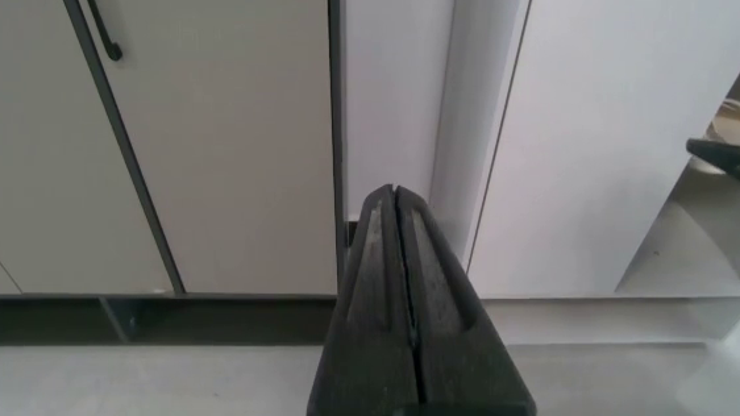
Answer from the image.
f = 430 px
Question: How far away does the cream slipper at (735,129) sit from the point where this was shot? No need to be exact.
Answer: 69 cm

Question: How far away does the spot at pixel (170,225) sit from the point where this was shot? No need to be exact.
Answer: 55 cm

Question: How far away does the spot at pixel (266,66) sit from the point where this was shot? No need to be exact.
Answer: 43 cm

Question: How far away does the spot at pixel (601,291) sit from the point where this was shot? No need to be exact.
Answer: 69 cm

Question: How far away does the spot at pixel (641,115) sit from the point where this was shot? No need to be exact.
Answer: 49 cm

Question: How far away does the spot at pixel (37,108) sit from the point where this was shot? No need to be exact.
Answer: 45 cm

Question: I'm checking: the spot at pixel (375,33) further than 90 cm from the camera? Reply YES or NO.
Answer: NO

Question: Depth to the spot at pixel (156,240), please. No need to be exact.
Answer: 57 cm

